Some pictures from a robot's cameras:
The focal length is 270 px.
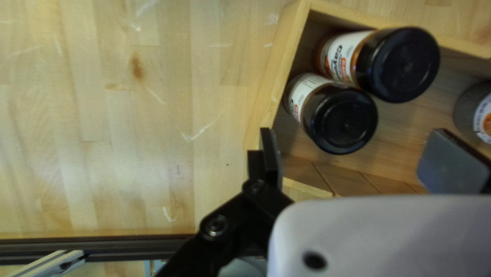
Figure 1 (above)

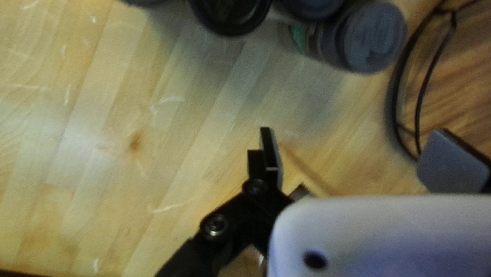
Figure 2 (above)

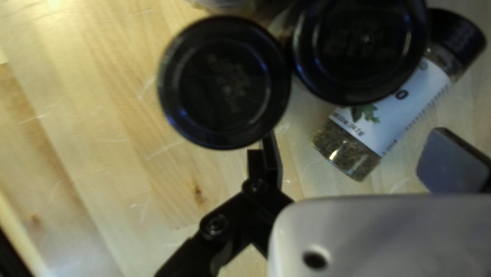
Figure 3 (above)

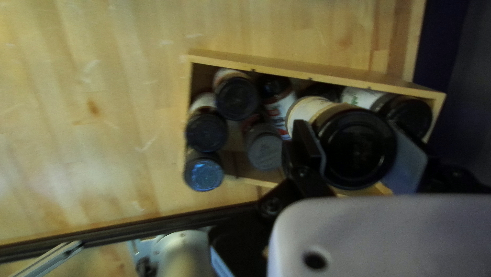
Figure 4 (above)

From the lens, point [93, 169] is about 39.9 cm away.
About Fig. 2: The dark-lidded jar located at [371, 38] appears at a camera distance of 15.8 cm.
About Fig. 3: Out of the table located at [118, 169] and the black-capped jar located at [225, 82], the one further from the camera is the table.
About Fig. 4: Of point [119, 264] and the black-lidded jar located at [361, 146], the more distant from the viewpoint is point [119, 264].
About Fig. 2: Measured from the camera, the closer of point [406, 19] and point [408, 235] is point [408, 235].
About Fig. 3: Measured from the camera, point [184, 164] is 21.2 cm away.
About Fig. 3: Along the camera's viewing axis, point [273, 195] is 10.9 cm out.
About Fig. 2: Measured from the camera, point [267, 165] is 12.7 cm away.
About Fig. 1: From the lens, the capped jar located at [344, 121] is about 16.9 cm away.
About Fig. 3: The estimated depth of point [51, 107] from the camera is 19.7 cm.
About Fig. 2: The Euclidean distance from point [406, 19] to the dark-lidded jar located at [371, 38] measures 16.8 cm.
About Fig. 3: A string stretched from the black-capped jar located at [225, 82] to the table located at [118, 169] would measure 16.1 cm.
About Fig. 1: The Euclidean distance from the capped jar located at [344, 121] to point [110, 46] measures 21.9 cm.
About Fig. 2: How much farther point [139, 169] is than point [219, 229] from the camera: 18.2 cm.
